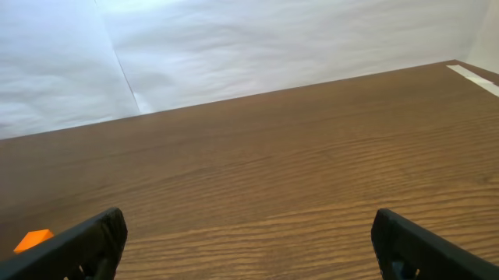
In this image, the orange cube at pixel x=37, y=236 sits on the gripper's left.
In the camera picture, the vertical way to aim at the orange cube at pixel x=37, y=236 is down.
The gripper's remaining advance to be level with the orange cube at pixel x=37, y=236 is 0.141 m.
